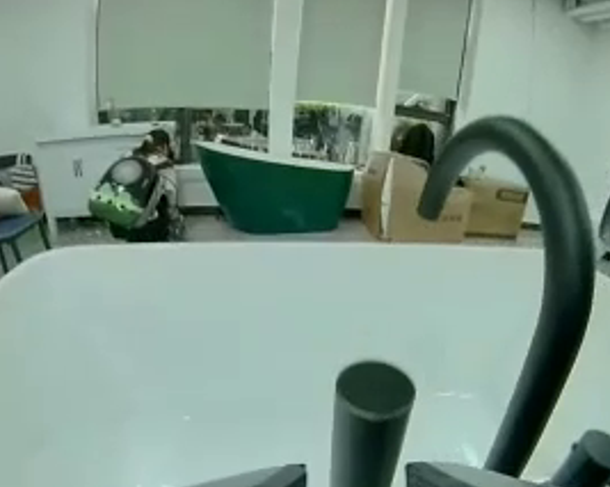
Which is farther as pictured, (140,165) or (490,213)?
(490,213)

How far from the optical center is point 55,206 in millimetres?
2475

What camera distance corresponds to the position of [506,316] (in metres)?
0.88

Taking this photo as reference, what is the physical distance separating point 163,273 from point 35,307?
0.28 m

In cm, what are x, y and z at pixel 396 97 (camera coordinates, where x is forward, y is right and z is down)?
(322.2, 84.8, -143.8)

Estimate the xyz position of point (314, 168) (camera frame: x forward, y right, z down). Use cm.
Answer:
(250.8, 6.1, -54.5)

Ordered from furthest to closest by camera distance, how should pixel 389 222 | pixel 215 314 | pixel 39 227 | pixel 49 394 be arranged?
1. pixel 389 222
2. pixel 39 227
3. pixel 215 314
4. pixel 49 394

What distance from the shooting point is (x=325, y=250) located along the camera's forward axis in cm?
82.0

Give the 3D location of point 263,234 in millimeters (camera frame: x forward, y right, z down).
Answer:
(2632, -309, -71)

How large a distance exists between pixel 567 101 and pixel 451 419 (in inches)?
156.85

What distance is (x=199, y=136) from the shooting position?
311.9 cm

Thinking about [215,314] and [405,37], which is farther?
[405,37]

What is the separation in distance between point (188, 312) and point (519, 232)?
3.65 m

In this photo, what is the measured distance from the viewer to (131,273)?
755 mm

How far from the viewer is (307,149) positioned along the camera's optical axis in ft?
10.70

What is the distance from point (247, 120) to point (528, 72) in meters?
2.86

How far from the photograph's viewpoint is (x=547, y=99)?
3140 mm

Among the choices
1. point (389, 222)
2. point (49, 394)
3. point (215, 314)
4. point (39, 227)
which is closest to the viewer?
point (49, 394)

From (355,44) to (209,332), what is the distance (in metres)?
3.02

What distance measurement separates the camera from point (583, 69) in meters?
3.03

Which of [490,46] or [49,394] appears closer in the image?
[49,394]

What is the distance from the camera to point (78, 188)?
2.46 meters

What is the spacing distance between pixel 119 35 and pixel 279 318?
3.10m
